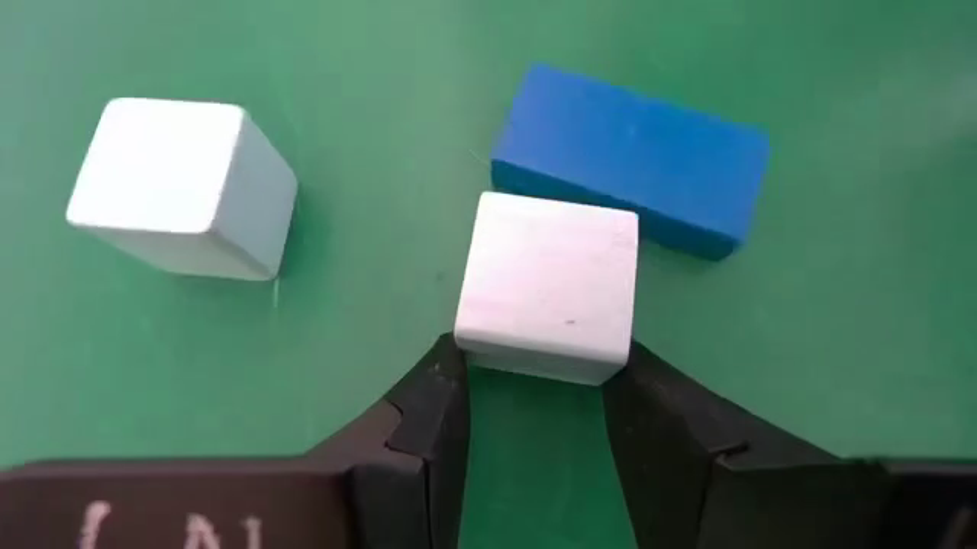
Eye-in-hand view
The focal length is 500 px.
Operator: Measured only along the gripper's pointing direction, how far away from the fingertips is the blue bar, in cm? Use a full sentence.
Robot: The forward distance from the fingertips along the approach axis to the blue bar is 2 centimetres.
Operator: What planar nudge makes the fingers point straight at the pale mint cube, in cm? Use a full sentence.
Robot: In the wrist camera view, aligning the jaws with the pale mint cube takes a move of 0 centimetres to the right and 2 centimetres up.
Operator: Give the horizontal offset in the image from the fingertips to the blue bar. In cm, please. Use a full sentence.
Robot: The lateral move that lines the hand up with the blue bar is 2 centimetres to the right.
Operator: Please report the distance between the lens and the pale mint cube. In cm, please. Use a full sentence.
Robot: The pale mint cube appears at a camera distance of 9 centimetres.
